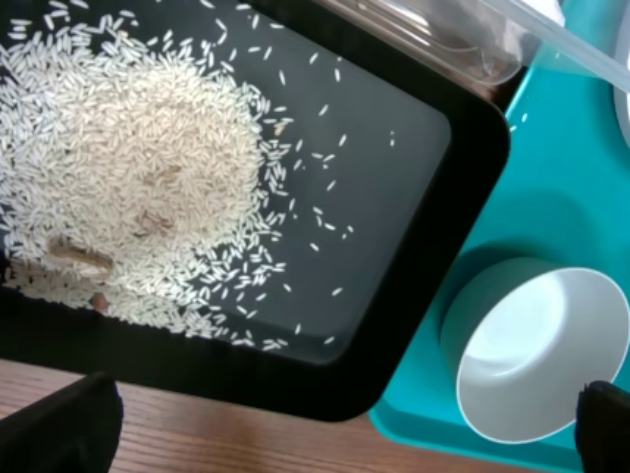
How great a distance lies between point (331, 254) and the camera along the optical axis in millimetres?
272

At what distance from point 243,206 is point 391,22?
11.9 cm

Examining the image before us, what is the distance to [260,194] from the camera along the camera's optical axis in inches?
9.85

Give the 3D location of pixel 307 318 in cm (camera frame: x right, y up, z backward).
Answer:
(-0.4, -4.8, -28.3)

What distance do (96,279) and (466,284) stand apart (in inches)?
8.34

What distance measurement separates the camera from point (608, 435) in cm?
8.1

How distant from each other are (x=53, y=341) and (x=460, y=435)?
267 millimetres

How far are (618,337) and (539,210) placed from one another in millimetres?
93

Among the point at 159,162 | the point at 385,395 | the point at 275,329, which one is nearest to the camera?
the point at 159,162

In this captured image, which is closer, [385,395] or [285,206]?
[285,206]

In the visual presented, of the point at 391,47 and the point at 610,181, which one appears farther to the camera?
the point at 610,181

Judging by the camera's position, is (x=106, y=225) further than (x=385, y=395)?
No

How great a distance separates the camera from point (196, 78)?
0.733ft

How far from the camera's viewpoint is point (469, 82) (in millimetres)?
253

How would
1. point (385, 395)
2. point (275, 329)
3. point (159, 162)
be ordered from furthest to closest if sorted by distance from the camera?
point (385, 395)
point (275, 329)
point (159, 162)

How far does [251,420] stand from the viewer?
301 millimetres

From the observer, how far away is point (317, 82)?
0.778 feet

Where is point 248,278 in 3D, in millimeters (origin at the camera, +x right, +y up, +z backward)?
(-36, -23, -265)

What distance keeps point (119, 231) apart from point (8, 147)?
0.06 meters

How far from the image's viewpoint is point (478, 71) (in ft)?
0.82

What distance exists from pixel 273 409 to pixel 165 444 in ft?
0.28

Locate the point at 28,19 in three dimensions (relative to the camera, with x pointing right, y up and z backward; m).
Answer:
(-0.118, 0.089, -0.203)

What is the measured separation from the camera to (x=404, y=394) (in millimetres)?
322
